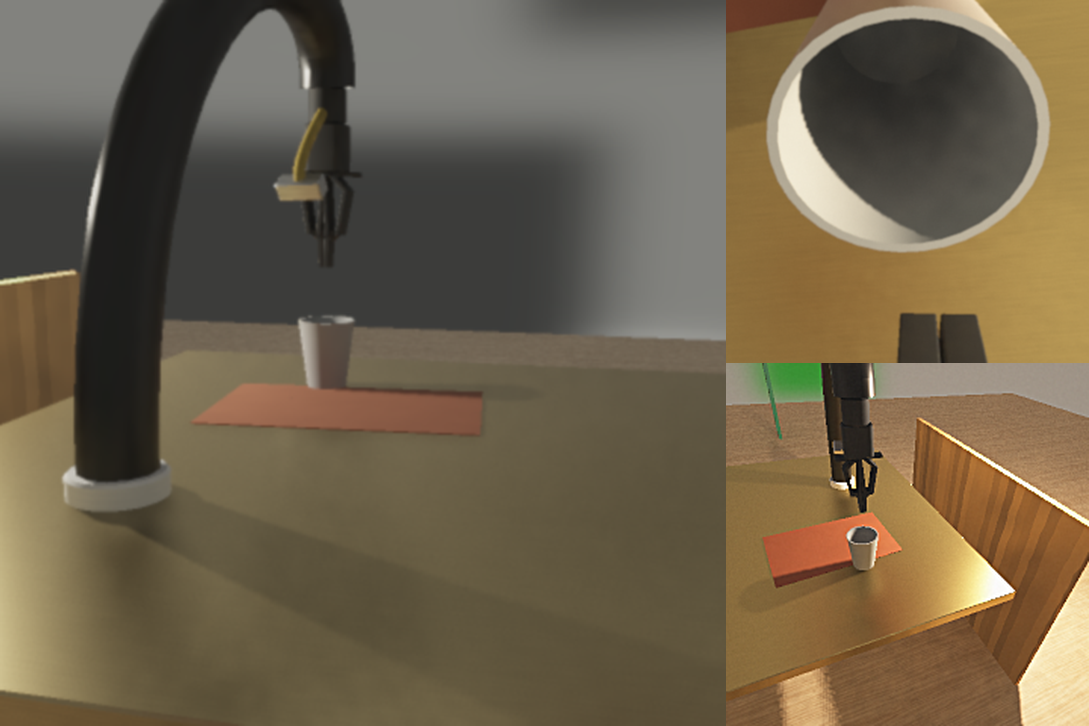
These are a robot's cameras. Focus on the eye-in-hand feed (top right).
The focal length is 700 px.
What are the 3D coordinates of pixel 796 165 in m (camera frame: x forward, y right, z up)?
(0.201, -0.032, 0.005)

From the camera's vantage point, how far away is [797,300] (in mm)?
343

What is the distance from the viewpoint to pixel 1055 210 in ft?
1.047

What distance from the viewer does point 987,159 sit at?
0.218 meters

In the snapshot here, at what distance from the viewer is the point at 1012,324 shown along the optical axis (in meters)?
0.358

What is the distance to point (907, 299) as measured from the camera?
345 millimetres

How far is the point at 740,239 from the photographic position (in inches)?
12.64

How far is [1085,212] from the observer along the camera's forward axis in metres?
0.320

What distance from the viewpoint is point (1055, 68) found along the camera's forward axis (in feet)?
0.921

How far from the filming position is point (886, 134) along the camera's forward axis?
9.77 inches
